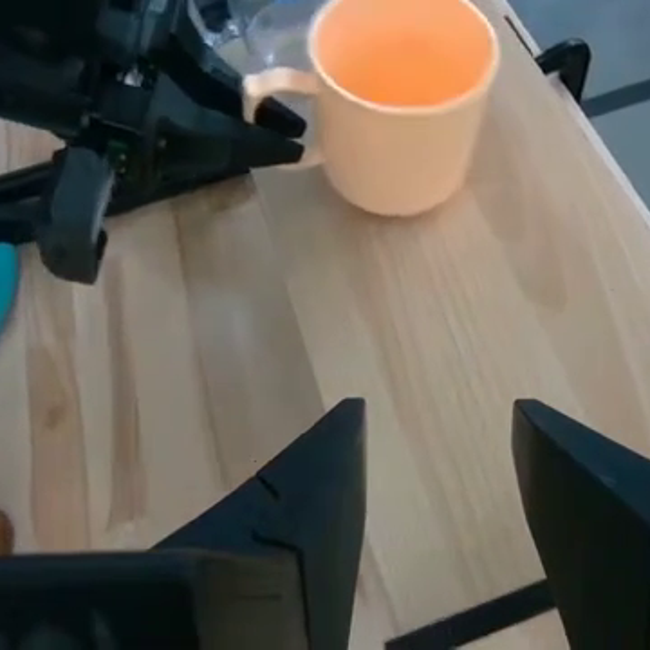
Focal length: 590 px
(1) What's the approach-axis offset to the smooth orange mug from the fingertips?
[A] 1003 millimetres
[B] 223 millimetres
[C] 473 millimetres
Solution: [B] 223 millimetres
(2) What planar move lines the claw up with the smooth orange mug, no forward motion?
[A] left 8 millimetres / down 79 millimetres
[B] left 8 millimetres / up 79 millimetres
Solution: [B] left 8 millimetres / up 79 millimetres
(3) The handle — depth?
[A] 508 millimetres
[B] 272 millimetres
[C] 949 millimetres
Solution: [B] 272 millimetres
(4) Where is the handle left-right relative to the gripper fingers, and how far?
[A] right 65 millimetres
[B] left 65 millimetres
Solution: [B] left 65 millimetres
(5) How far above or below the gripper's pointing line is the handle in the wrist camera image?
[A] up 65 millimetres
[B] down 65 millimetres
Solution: [A] up 65 millimetres
